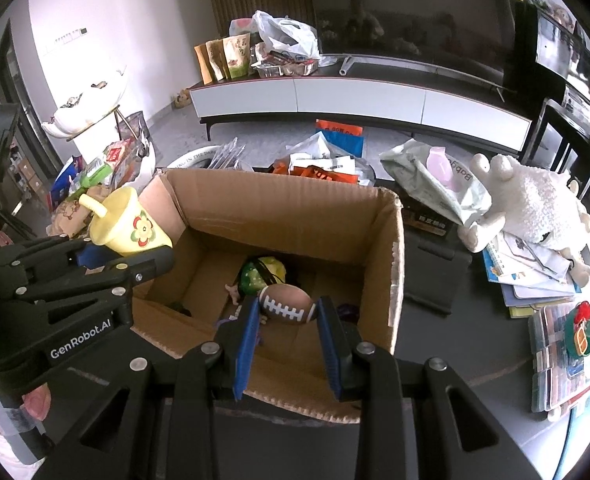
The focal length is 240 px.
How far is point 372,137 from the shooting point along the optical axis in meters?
1.26

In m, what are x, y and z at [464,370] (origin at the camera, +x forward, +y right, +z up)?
(0.198, 0.198, -0.151)

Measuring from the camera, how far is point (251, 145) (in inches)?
53.03

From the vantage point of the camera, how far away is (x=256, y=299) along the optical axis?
0.378 ft

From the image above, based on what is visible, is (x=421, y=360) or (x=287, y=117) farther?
(x=287, y=117)

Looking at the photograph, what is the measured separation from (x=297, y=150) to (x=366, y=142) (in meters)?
1.11

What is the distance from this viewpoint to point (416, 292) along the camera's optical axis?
258mm

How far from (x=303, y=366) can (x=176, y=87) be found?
3.06 meters

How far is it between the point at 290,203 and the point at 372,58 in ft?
4.60

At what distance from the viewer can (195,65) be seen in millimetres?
2288

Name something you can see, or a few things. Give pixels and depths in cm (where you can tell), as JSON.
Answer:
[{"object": "wipes pack", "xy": [436, 177], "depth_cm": 24.9}, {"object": "yellow lidded cup", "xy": [130, 225], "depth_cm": 11.4}, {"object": "small brown toy football", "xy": [288, 303], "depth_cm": 11.6}, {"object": "plastic case", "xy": [561, 358]}, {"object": "open cardboard box", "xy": [277, 185], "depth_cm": 19.1}, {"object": "white plush animal", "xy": [529, 201]}]

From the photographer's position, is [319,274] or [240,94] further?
[240,94]

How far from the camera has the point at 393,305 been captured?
116 millimetres

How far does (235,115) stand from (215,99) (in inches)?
6.55

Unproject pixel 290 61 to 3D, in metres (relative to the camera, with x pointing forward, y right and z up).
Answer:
(1.002, -0.014, 0.924)

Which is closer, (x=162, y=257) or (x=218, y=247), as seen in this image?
(x=162, y=257)

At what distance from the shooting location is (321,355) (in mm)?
229

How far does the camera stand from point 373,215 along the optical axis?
6.99 inches
